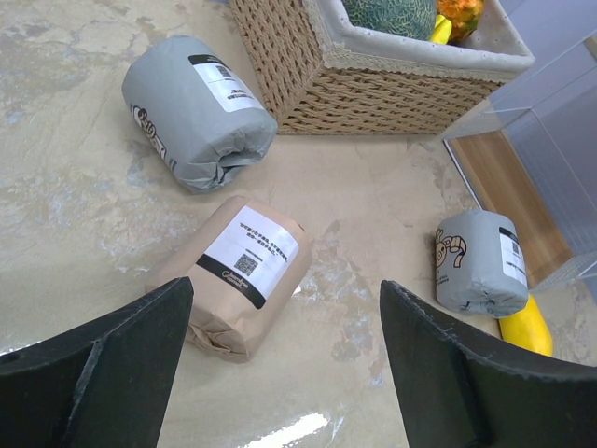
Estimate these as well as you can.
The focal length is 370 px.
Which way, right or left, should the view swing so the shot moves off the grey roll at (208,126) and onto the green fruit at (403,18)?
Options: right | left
right

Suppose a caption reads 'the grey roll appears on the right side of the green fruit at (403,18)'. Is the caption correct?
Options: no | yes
no

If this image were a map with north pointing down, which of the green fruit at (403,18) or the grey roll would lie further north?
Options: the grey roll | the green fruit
the grey roll

